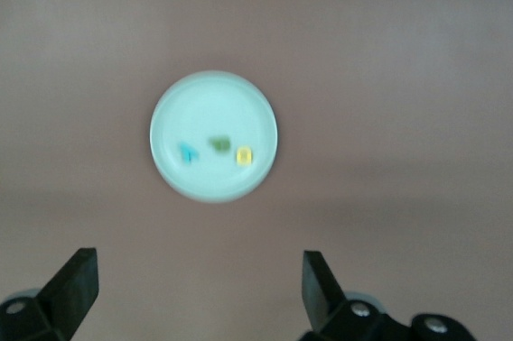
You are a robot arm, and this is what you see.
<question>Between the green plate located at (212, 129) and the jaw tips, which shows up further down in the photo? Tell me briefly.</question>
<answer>The jaw tips are further down in the photo.</answer>
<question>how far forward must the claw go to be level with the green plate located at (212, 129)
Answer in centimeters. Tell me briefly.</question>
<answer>The approach-axis offset between the TCP and the green plate located at (212, 129) is 40.1 cm.</answer>
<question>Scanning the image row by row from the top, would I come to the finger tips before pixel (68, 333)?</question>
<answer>Yep.</answer>
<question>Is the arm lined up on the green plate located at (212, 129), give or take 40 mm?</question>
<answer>Yep.</answer>
